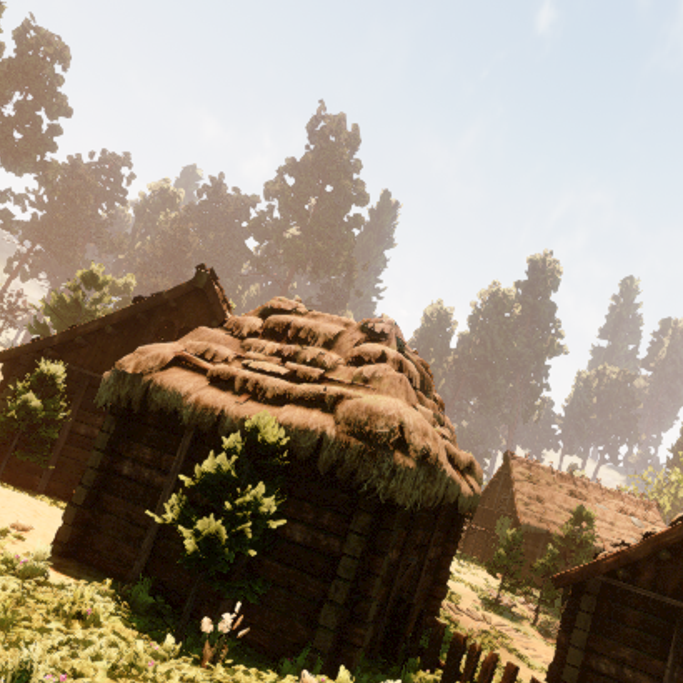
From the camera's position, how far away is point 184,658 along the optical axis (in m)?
6.53

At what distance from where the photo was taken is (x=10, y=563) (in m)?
8.45

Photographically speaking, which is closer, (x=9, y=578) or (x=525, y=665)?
(x=9, y=578)

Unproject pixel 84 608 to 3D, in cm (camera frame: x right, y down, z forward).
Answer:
(-336, 355, 703)

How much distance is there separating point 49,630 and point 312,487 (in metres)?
4.09

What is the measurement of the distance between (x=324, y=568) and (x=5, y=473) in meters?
12.4

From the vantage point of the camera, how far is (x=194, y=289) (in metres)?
17.9

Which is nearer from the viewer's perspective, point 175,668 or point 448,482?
point 175,668

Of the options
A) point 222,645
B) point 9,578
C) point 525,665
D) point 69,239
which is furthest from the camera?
point 69,239

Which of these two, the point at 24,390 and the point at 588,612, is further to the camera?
the point at 24,390

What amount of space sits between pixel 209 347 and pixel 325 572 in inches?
199

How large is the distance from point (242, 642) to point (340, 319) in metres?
6.49

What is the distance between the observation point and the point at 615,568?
10.1 meters

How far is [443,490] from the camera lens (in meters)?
9.13

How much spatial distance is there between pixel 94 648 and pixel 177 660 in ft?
3.35

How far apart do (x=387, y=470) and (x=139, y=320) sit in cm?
1243

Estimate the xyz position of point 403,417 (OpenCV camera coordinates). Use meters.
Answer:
(1.05, 1.28, 8.61)

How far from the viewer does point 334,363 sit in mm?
10336

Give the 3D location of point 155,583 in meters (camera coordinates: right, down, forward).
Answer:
(-3.32, 4.41, 9.56)

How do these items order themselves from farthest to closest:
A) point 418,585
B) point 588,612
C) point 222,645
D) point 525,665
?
point 525,665 > point 418,585 > point 588,612 > point 222,645

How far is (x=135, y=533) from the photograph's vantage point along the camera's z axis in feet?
33.1

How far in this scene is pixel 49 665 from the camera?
4.94 metres

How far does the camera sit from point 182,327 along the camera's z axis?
18.1 metres
